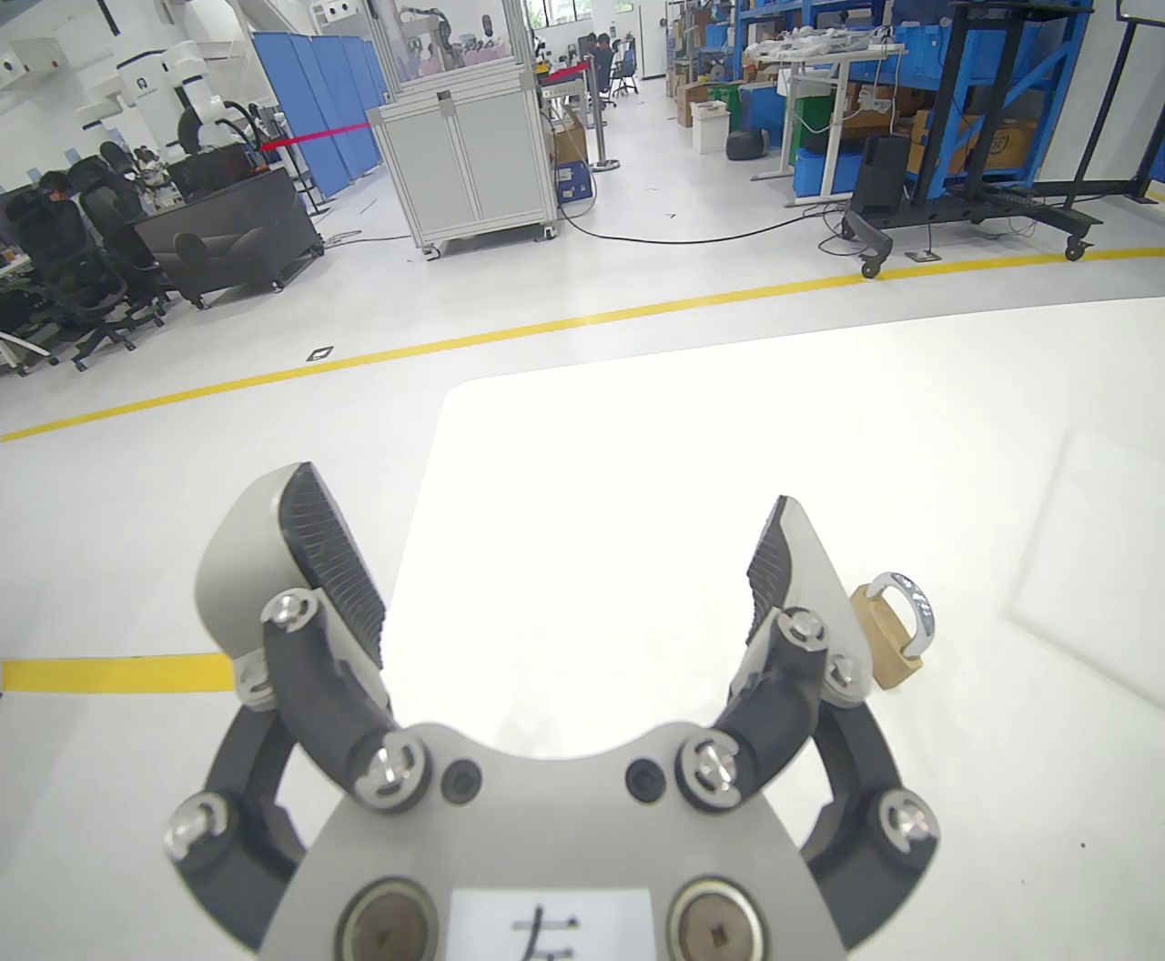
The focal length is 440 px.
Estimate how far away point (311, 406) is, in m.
1.839
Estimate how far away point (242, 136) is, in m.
2.718
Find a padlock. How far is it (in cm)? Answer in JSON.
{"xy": [889, 635], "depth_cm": 20.5}
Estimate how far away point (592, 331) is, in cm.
185.1
